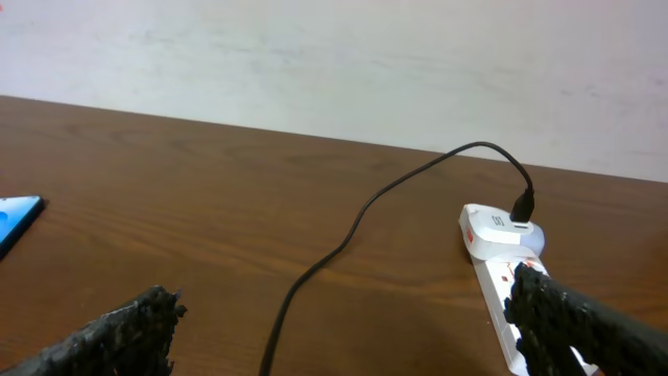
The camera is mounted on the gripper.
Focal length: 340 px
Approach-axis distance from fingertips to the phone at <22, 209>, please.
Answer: Approx. 10 in.
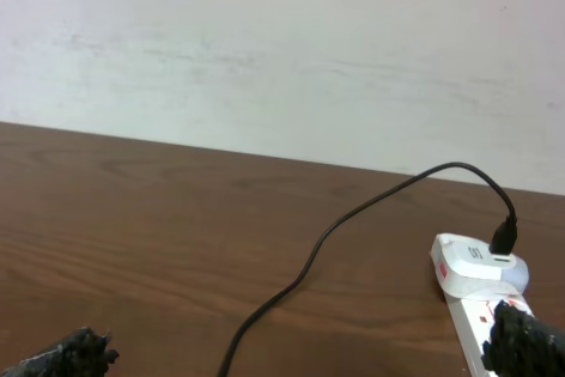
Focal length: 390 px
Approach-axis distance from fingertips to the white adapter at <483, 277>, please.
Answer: Approx. 8 in.
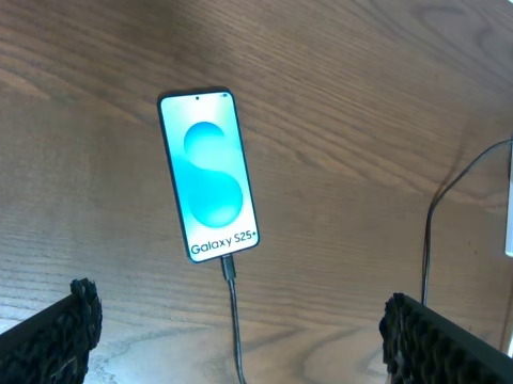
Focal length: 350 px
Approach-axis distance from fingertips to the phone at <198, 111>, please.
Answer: Approx. 10 in.
